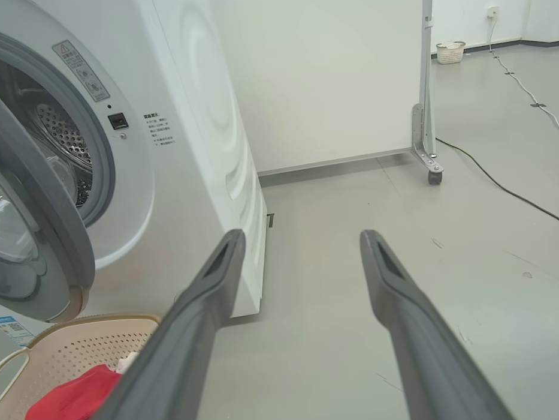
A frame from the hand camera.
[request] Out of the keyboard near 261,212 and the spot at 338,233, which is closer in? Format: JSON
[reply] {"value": null}
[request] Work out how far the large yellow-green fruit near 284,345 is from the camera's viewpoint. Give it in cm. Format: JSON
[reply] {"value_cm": null}
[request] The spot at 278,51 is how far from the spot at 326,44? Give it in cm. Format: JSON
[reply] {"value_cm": 13.9}
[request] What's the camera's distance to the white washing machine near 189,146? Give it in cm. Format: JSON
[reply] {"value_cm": 42.8}
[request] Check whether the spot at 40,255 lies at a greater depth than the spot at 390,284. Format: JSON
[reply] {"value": true}
